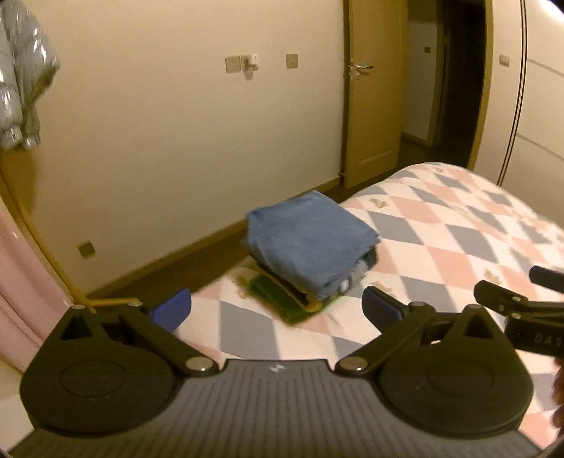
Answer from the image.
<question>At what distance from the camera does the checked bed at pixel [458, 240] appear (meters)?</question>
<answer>0.719</answer>
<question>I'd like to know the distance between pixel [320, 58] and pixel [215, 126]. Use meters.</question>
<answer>0.841</answer>
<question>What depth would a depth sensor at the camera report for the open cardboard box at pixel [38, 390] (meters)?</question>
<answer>no open cardboard box visible</answer>
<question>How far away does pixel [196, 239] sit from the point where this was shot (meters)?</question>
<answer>1.564</answer>
